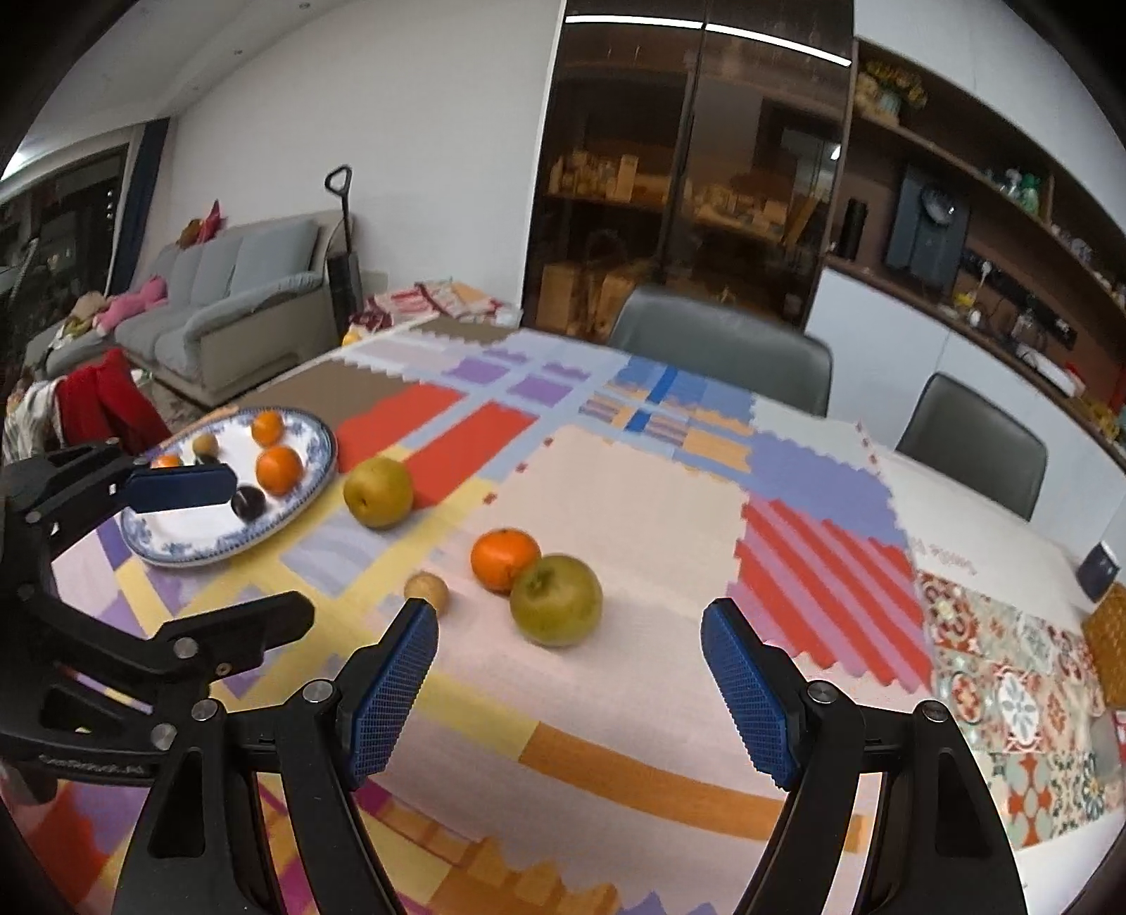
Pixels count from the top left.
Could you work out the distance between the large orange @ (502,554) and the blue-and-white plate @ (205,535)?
23.2 cm.

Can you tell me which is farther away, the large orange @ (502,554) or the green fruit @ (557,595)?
The large orange.

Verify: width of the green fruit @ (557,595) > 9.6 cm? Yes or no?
No.

